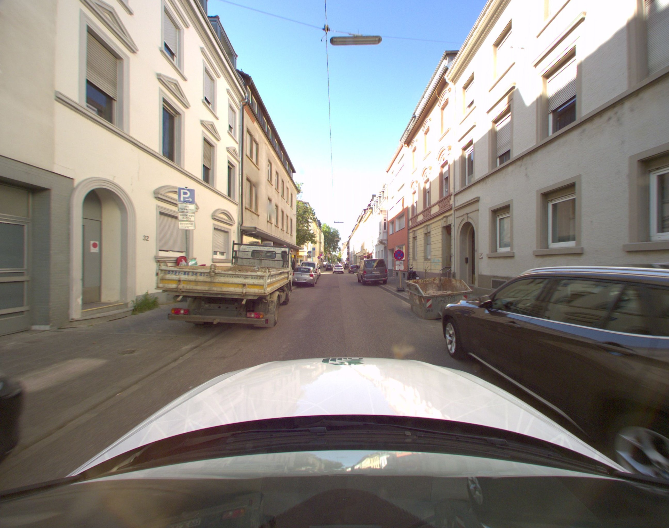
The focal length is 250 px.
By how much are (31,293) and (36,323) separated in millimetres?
639

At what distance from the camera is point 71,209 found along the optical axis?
5.60 metres

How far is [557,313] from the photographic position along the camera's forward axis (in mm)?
2490

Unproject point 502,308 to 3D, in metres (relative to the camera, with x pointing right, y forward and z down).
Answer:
(2.17, 3.33, 0.60)

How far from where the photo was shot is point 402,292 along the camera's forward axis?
44.2 ft

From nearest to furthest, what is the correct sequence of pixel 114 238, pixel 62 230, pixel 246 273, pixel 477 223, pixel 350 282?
pixel 246 273 < pixel 62 230 < pixel 114 238 < pixel 477 223 < pixel 350 282

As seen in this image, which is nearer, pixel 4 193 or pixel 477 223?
pixel 4 193

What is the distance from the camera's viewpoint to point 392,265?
28225mm

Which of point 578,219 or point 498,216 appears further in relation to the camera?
point 498,216

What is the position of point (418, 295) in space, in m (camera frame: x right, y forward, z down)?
(2.40, 7.61, 0.99)

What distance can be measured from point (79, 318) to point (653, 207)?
1246 cm

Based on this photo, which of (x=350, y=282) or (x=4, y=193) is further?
(x=350, y=282)

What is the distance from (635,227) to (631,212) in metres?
0.31

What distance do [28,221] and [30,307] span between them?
1745mm

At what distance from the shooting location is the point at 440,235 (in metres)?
14.3

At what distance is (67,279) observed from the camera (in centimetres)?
555

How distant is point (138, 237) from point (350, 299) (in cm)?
765

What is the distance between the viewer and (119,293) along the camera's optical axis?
717 cm

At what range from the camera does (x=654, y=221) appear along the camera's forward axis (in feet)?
16.1

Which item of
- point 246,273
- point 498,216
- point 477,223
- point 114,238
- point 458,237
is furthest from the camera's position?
point 458,237

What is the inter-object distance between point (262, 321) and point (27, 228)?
5162mm

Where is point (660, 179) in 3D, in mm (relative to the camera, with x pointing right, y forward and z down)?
(6610, 5145, -1688)

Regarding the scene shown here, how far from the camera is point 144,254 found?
7.77 meters
